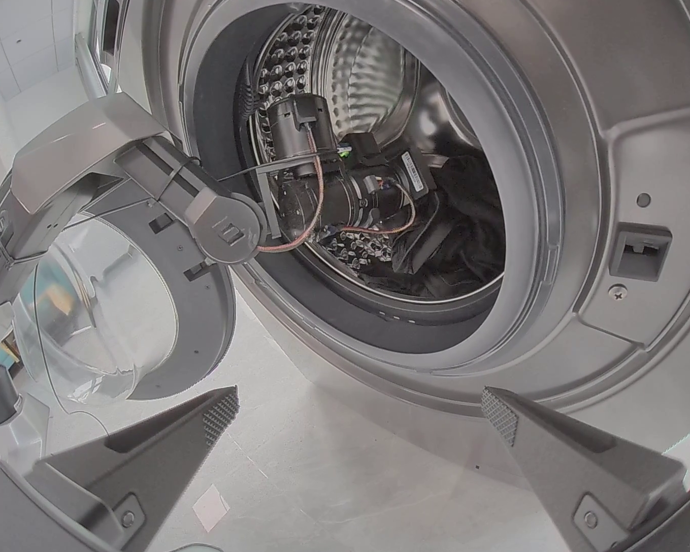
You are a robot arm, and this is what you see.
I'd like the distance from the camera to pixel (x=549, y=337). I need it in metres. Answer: 0.120 metres from the camera.
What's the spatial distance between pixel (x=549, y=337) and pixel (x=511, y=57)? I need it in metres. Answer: Around 0.135 metres, point to point.
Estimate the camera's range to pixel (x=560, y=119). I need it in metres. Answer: 0.061 metres.
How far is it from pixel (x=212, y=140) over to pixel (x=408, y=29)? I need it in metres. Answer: Close to 0.228 metres.
